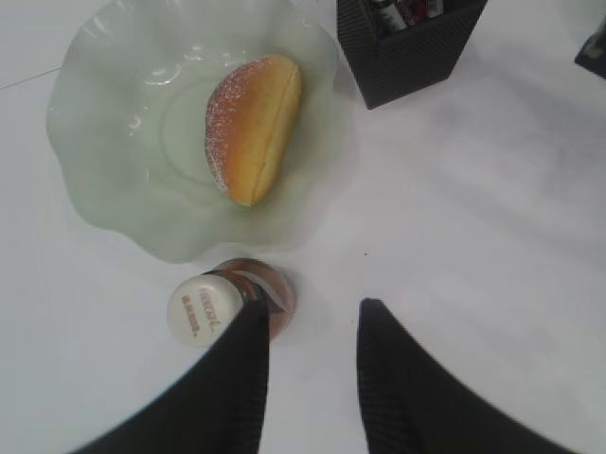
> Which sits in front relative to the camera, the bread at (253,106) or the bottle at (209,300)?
Of the bread at (253,106) and the bottle at (209,300), the shallower in depth is the bottle.
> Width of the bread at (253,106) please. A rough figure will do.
The bread at (253,106) is approximately 6 cm in width.
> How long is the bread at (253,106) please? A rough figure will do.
The longest visible dimension of the bread at (253,106) is 11 cm.
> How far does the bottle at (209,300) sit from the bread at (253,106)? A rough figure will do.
The bottle at (209,300) lies at a distance from the bread at (253,106) of about 17 cm.
